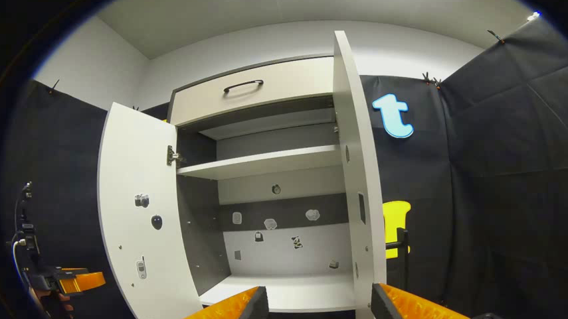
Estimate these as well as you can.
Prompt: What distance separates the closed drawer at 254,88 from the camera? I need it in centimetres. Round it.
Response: 54

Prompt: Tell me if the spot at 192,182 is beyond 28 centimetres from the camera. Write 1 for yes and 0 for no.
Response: 1

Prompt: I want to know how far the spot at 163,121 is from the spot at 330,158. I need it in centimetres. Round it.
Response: 47

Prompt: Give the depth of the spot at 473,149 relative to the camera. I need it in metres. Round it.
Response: 0.66

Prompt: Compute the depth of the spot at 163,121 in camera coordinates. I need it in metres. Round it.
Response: 0.51

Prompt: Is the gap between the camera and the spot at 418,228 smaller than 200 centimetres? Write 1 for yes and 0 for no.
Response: 1

